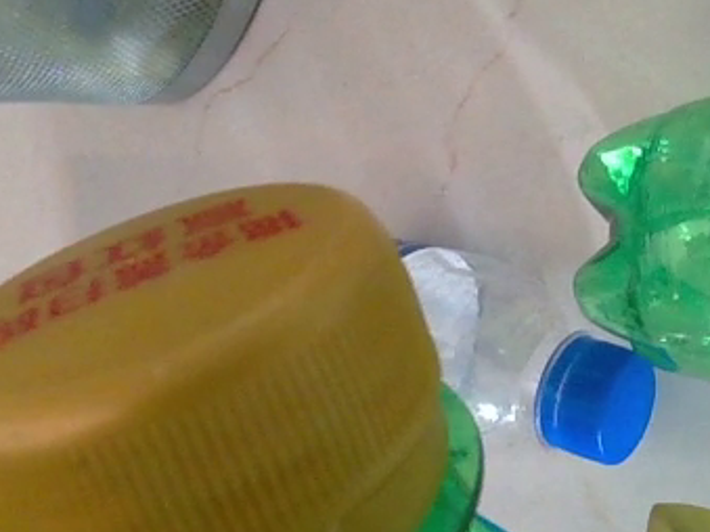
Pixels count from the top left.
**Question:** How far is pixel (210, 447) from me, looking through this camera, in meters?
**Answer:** 0.048

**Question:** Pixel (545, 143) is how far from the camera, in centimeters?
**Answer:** 24.7

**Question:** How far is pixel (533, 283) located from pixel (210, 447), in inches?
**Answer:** 8.5

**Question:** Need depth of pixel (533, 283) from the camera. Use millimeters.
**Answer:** 254

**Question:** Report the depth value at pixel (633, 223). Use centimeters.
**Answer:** 16.9

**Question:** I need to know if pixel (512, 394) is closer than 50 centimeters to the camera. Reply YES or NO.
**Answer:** YES

